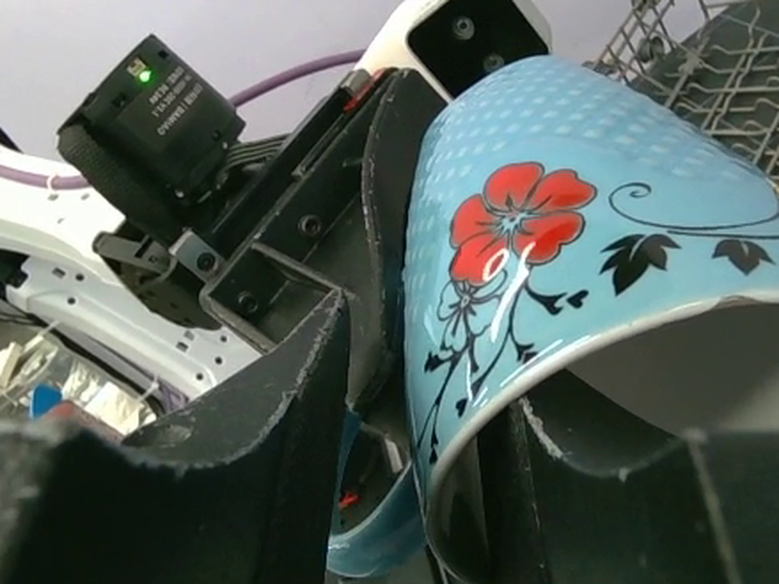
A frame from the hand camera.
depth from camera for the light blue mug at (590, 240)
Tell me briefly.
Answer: Looks like 10.3cm.
